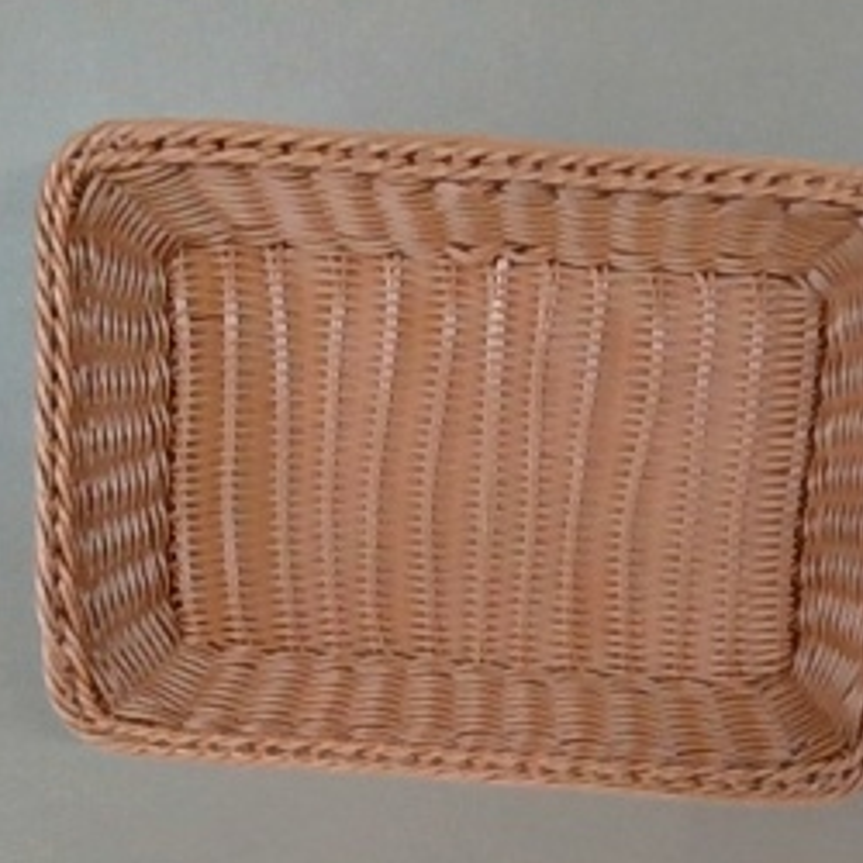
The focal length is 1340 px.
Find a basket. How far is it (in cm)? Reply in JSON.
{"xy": [485, 460], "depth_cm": 57.4}
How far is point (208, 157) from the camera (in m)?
0.50
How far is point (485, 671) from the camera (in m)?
0.59
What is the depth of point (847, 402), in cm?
54.9
